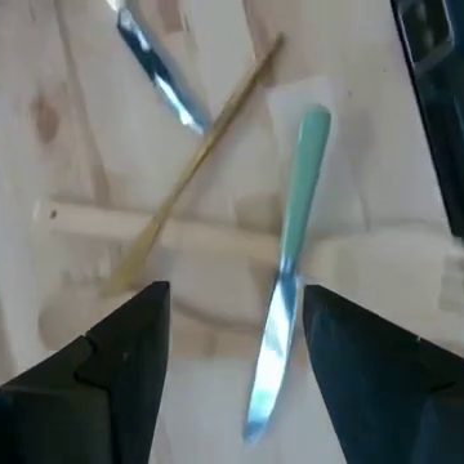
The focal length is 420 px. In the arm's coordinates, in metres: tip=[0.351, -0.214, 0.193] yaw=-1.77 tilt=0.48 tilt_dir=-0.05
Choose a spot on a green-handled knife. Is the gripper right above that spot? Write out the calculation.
Green-handled knife: pixel (284, 263)
Going straight down, the gripper lands at: (233, 297)
Gap right in the image ≈ 0.033 m
Gap up in the image ≈ 0.021 m
Image right, in the arm's axes = (cos(yaw), sin(yaw)) = (cos(-1.77), sin(-1.77)) = (-0.198, -0.980)
Image up, in the arm's axes = (-sin(yaw), cos(yaw)) = (0.980, -0.198)
Move = gap right · image right + gap up · image up = 0.033 · (-0.198, -0.980) + 0.021 · (0.980, -0.198) = (0.014, -0.036) m
New position = tip + move = (0.351, -0.214) + (0.014, -0.036) = (0.365, -0.250) m
Length of the move = √(0.014² + (-0.036)²) = 0.039 m
Lined up (within 0.02 m)? 0.039 ≥ 0.02, so no
